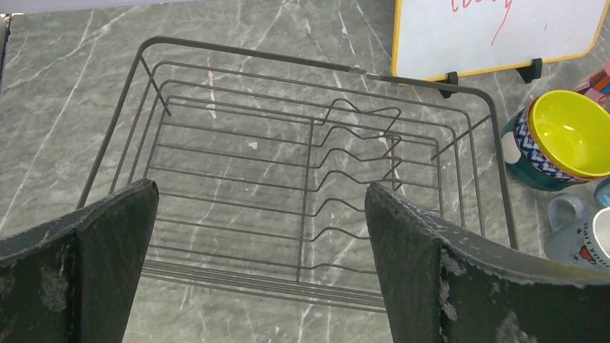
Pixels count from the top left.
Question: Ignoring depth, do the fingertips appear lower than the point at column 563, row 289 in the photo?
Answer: no

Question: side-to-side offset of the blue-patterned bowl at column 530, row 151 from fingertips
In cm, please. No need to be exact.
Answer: right by 31

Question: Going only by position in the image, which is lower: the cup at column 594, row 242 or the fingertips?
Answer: the cup at column 594, row 242

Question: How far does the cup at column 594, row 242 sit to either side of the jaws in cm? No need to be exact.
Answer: right by 34

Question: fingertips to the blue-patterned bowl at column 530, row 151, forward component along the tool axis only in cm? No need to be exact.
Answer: 19

